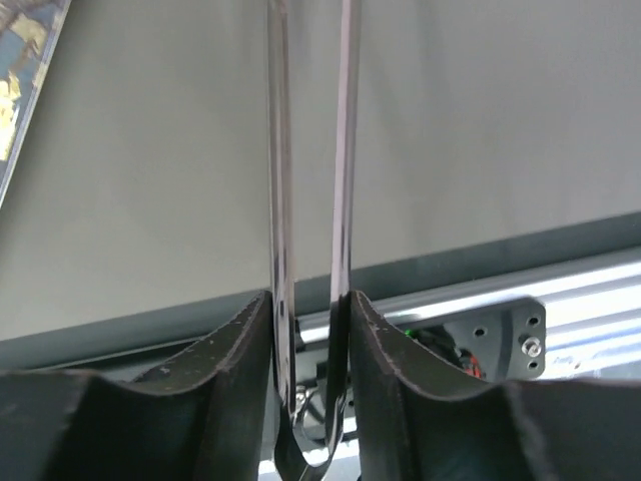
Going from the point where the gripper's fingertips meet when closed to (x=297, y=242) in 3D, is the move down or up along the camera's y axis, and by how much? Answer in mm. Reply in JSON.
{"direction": "up", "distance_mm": 21}

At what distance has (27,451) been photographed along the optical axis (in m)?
0.029

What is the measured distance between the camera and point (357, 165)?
239 mm

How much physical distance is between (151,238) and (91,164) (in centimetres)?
5.5

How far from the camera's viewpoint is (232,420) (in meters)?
0.074

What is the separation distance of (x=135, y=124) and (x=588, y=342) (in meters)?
0.351

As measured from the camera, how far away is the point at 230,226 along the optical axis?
248 millimetres

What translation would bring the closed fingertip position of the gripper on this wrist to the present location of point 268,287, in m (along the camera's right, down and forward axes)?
(-0.031, 0.009, 0.118)

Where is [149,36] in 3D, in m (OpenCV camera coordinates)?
(-0.090, -0.109, 0.205)

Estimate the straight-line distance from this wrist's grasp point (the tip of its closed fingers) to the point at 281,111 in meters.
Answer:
0.120

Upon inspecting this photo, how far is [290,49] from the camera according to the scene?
212 millimetres

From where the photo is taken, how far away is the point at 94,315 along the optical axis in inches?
10.50

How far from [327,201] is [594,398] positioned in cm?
21.8

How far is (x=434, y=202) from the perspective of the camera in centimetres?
25.1

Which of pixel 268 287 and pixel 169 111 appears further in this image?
pixel 268 287

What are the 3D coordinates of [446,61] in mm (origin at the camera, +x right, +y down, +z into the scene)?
(71, -103, 219)

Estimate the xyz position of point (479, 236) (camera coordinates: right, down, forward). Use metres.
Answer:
(0.107, -0.005, 0.263)

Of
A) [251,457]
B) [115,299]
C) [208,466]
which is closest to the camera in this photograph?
[208,466]

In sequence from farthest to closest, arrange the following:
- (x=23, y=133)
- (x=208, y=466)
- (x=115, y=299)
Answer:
1. (x=115, y=299)
2. (x=23, y=133)
3. (x=208, y=466)

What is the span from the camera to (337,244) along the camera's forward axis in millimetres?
255

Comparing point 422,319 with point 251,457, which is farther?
point 422,319

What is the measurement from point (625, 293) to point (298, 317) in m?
0.239

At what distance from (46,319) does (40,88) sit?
15.1 centimetres

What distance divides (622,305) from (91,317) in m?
0.381

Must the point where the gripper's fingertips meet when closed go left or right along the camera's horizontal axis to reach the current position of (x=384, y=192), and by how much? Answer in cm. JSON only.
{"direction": "right", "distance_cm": 4.4}

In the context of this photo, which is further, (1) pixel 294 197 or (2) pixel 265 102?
(1) pixel 294 197

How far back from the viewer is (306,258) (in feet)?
0.854
